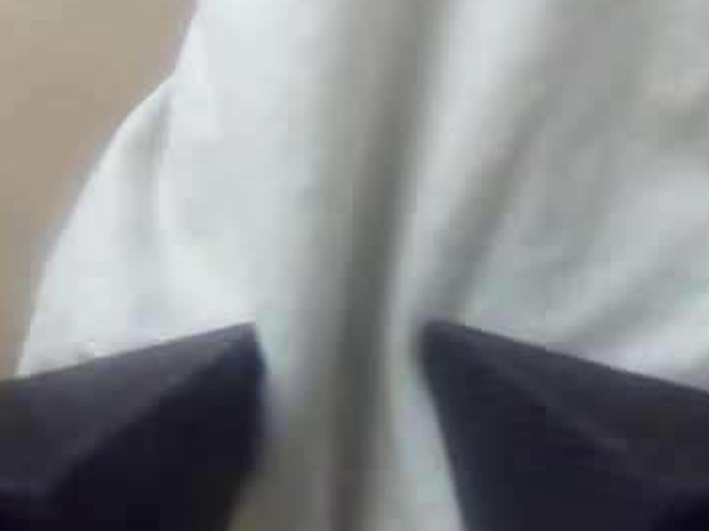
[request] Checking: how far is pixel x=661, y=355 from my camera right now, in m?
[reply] 0.118 m
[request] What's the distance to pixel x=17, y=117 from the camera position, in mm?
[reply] 146 mm
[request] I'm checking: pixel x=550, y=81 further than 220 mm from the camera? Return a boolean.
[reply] False
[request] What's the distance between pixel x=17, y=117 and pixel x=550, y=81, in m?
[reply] 0.118 m
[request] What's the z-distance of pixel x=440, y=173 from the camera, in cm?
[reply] 11.1 cm
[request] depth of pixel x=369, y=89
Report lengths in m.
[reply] 0.108 m
